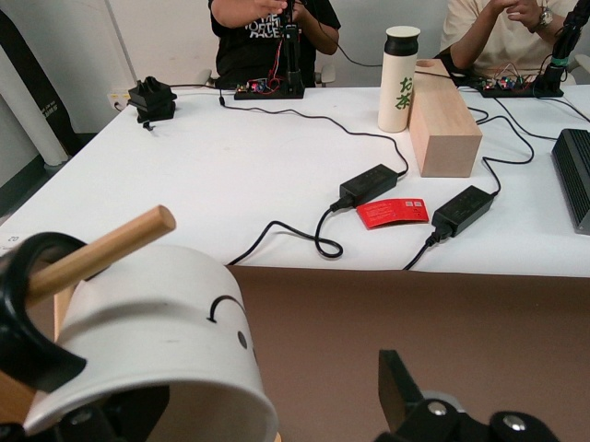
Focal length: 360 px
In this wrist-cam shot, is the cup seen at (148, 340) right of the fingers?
No.

